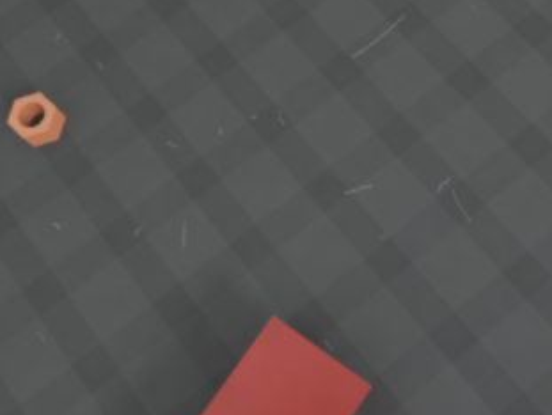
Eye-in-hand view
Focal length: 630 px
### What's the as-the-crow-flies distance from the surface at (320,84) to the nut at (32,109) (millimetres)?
131 mm

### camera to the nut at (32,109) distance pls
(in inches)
11.5 in

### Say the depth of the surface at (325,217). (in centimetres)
26.7 cm

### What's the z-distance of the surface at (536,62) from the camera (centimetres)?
27.7 cm

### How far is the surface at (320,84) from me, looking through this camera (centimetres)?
28.6 cm

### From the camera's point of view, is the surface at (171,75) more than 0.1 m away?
yep

